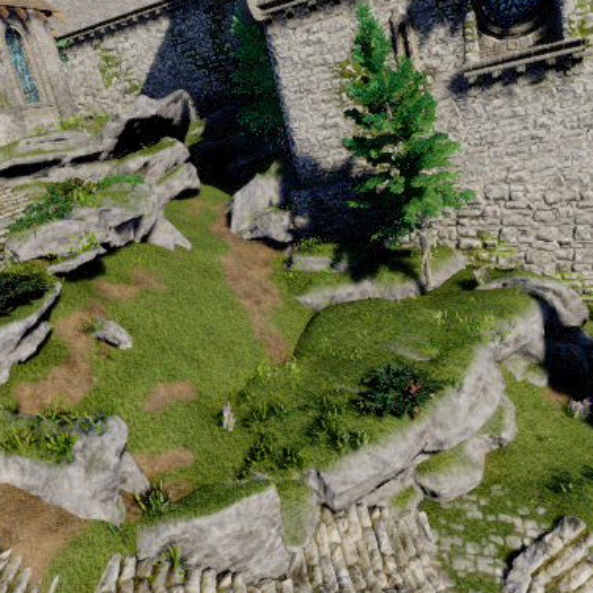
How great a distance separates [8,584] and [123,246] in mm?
12011

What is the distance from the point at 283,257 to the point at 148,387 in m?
10.3

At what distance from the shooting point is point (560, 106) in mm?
19445

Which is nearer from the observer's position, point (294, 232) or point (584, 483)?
point (584, 483)

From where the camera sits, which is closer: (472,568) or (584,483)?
(472,568)

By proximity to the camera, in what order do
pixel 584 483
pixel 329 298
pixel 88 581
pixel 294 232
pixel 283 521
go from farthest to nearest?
pixel 294 232, pixel 329 298, pixel 584 483, pixel 283 521, pixel 88 581

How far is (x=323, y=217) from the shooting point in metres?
23.0

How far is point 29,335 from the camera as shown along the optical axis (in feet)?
43.4

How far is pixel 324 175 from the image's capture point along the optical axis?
22853mm

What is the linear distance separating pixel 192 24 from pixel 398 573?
3477 centimetres

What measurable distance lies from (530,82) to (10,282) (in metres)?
19.7

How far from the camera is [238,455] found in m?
13.9

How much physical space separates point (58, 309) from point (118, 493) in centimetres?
578

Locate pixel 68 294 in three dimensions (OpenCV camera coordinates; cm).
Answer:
(-709, -11, 1521)

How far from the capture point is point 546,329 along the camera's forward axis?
18.2 metres

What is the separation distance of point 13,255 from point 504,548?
51.8ft

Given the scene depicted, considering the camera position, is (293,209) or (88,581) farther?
(293,209)

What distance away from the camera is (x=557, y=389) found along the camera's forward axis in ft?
57.6

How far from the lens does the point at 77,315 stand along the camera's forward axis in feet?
49.1

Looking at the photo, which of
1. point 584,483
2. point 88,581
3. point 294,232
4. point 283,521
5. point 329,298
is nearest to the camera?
point 88,581

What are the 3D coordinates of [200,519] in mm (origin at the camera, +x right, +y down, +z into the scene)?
(-2112, 4695, 11349)

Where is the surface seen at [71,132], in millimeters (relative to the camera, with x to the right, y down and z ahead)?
(-11478, -8360, 24038)

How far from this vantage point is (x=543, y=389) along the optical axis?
17.4m
